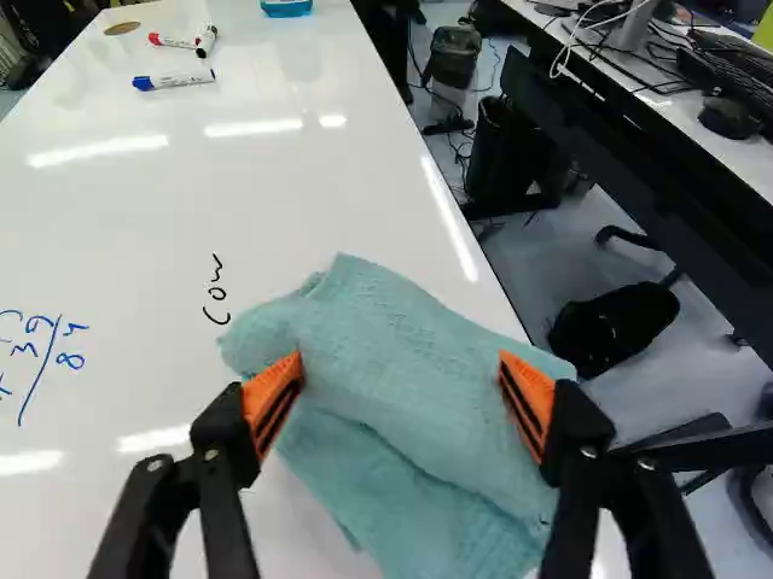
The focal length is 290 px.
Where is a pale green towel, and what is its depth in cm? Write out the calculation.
Position in the image: (399, 350)
Endpoints: (339, 525), (452, 312)
Size in the image = sqrt((452 - 339)^2 + (525 - 312)^2) = 241 px
Physical size ≈ 14.9 cm
Distance from the camera = focal length * physical size / size in the image = 290 * 14.9 / 241 = 17.9 cm
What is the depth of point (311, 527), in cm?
16.4
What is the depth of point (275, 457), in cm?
18.2
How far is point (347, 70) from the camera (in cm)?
47.5
